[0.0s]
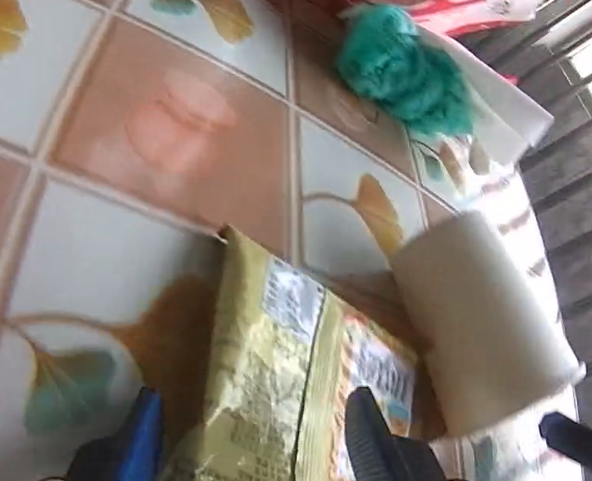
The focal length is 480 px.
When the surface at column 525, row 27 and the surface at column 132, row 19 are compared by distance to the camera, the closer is the surface at column 132, row 19.
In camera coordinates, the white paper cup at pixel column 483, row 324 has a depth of 19 centimeters.
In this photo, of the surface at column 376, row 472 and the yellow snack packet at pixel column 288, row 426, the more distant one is the yellow snack packet at pixel column 288, row 426.
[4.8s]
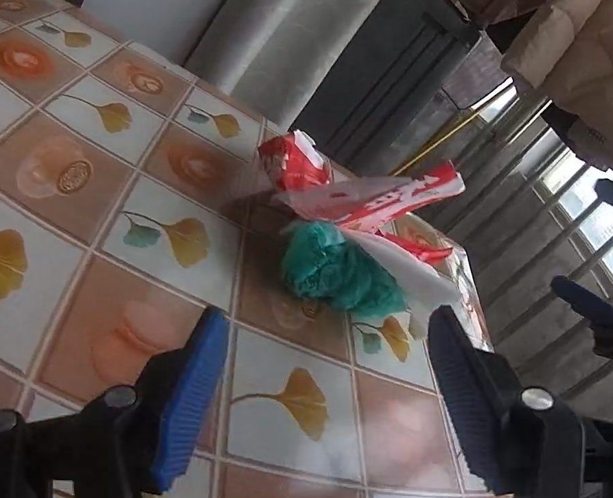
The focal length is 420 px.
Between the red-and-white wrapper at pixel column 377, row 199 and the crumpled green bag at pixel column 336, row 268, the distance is 6 centimeters.
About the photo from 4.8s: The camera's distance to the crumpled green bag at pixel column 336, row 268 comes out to 32 centimeters.
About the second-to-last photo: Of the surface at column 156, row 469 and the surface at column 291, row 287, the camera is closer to the surface at column 156, row 469.
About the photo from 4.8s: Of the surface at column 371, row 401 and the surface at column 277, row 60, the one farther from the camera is the surface at column 277, row 60.
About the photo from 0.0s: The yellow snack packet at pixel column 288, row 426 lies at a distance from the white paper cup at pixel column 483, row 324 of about 10 centimeters.
